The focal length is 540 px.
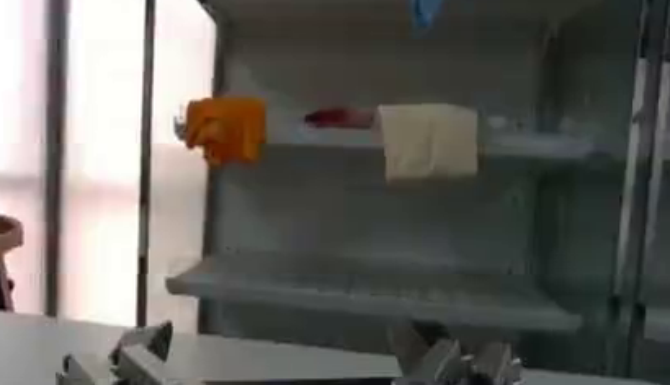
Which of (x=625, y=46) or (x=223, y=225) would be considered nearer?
(x=625, y=46)

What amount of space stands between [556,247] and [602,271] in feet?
0.950

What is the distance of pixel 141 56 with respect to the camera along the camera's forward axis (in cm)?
181.8

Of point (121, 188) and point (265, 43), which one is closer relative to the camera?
point (265, 43)

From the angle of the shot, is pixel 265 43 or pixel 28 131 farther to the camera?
pixel 28 131

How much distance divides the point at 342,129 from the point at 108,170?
105.2 centimetres

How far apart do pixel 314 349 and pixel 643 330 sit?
72.0 cm

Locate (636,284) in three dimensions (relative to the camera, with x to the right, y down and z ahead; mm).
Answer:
(546, 170, 1048)

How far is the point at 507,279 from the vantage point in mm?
1446

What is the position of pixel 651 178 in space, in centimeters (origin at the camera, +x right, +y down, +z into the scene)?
(56.2, -2.3, 104.2)

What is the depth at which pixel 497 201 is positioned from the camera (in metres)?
1.519

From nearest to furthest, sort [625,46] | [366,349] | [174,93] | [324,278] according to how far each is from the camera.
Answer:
[625,46]
[324,278]
[366,349]
[174,93]

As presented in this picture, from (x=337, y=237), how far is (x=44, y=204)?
3.672ft

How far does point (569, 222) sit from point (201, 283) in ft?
2.825

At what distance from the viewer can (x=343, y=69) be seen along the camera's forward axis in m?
1.566

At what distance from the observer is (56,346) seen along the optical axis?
58.5cm

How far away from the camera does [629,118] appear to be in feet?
3.397

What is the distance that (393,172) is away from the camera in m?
1.168

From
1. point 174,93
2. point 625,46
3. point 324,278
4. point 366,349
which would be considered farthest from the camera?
point 174,93

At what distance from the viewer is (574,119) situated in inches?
52.85

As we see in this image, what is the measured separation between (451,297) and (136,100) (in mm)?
1250

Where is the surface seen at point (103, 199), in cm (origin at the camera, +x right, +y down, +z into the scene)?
(-83.1, 2.5, 185.9)

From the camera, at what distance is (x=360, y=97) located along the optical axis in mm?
1567
